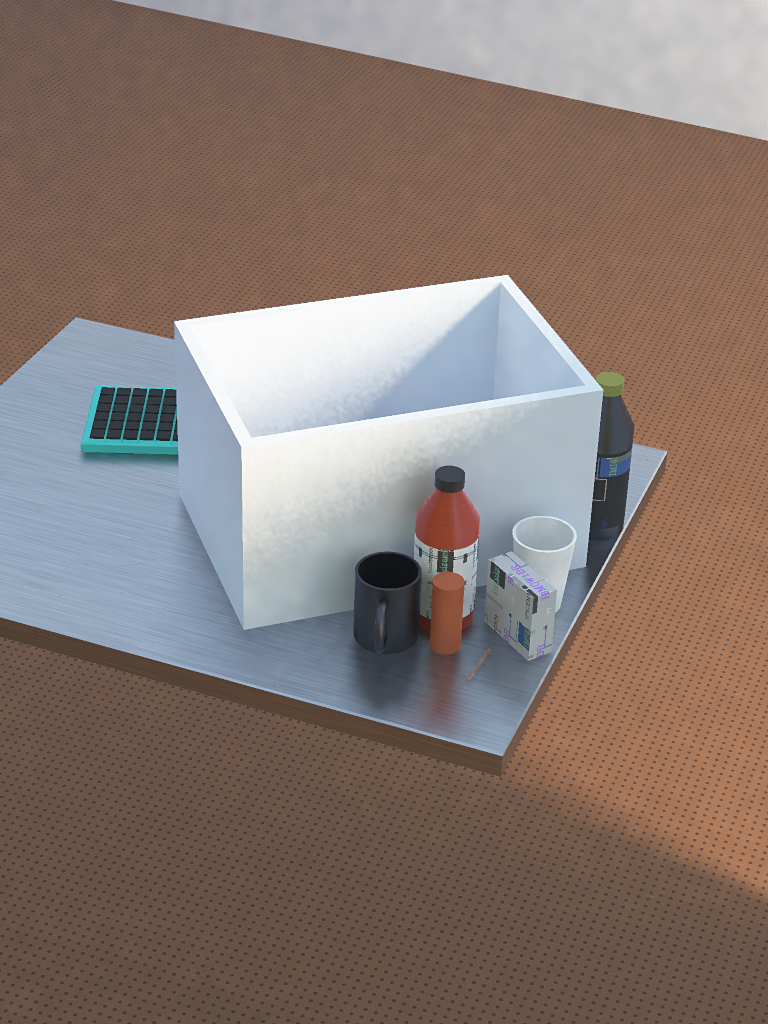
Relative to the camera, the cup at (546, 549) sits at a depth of 2.2 m.
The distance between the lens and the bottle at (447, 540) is 2.1 m.
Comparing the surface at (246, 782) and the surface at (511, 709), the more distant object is the surface at (246, 782).
